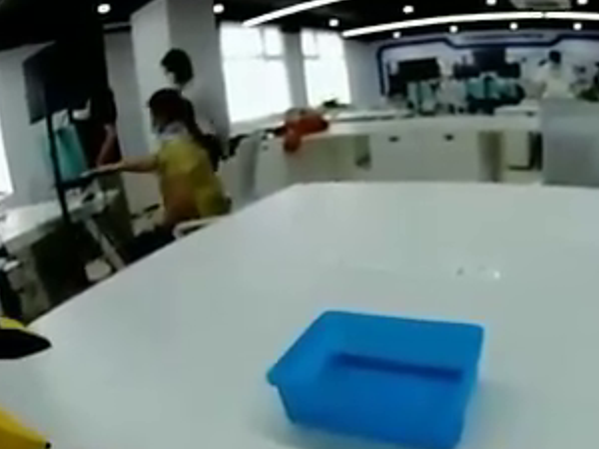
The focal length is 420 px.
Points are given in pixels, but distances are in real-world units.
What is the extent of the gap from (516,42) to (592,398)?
572.0 cm

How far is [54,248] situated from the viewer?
2478 mm

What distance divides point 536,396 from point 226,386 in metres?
0.311

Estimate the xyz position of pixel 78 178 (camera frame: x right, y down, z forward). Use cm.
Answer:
(-100.3, -22.3, 171.6)

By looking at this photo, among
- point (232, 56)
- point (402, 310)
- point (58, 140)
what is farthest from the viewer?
point (232, 56)

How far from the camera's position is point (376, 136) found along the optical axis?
2906mm

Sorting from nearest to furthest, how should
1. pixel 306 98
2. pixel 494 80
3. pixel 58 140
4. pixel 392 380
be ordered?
pixel 392 380
pixel 58 140
pixel 494 80
pixel 306 98

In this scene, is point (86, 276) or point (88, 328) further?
point (86, 276)

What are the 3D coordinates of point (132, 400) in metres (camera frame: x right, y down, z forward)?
(-0.195, 0.188, 0.419)

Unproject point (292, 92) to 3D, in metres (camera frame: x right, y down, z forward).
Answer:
(-0.145, -1.856, 5.771)

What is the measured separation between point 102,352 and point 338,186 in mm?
862

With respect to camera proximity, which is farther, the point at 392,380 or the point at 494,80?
the point at 494,80

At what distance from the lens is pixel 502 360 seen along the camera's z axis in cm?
37.1

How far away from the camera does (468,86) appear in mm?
5035

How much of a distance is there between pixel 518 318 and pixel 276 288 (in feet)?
1.152

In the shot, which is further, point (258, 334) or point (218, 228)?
point (218, 228)

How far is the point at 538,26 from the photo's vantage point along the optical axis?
14.717ft

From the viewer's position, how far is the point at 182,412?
15.38 inches

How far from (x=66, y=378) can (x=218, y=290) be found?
0.283 m

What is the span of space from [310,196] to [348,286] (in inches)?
24.07

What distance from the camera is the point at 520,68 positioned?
4731mm

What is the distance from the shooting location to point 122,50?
443.5 cm

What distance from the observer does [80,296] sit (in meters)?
0.762
